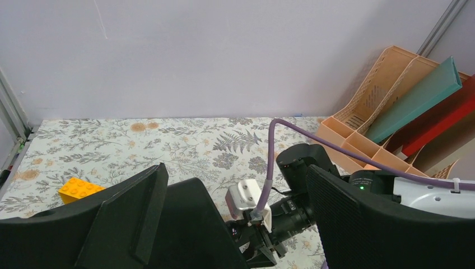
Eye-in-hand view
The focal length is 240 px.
Question: The gripper must shift which way to line up with the yellow brick at (78,189), left or right?
Answer: left

Question: If the hand keeps moving straight where it points, how far until the fingertips are level with the yellow brick at (78,189), in centimeters? Number only.
Answer: 10.1

